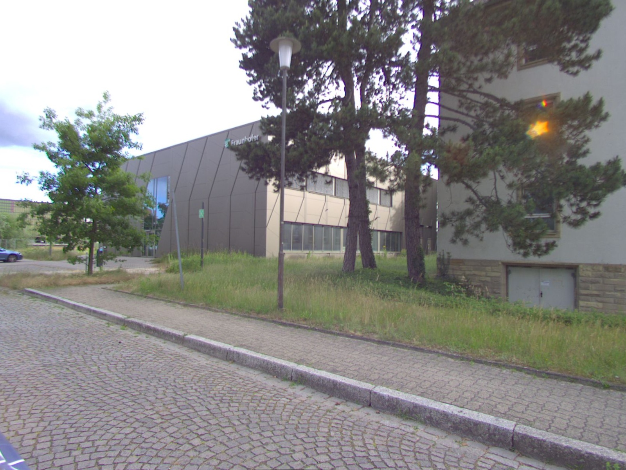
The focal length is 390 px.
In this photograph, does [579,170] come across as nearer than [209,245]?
Yes

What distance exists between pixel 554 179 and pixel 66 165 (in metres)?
15.9

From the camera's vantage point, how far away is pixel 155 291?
1063 centimetres

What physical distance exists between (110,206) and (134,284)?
4.66m

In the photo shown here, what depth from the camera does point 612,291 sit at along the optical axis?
14.9m

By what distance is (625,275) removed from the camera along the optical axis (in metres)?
14.7

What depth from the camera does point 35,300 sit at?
10909 millimetres

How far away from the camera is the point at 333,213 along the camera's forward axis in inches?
1289

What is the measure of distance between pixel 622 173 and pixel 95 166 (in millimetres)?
18212

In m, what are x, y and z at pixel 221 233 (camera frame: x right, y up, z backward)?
(-7.03, 0.14, -29.45)

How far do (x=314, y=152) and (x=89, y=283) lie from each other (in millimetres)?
9130

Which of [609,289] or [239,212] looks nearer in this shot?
[609,289]

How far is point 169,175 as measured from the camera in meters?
34.6

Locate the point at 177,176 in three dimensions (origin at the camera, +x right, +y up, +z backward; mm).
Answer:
(-11927, 5033, -33712)

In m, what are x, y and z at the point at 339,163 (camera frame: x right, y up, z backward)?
(0.78, 2.12, -11.92)

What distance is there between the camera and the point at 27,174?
554 inches

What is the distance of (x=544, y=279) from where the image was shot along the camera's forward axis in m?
16.6

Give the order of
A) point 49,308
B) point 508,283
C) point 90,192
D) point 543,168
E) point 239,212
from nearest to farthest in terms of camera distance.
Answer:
point 49,308, point 543,168, point 90,192, point 508,283, point 239,212

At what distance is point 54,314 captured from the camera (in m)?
8.57

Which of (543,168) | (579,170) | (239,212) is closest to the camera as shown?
(543,168)

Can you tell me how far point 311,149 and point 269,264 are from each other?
34.0 feet

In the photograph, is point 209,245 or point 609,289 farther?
point 209,245

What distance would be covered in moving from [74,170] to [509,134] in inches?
579
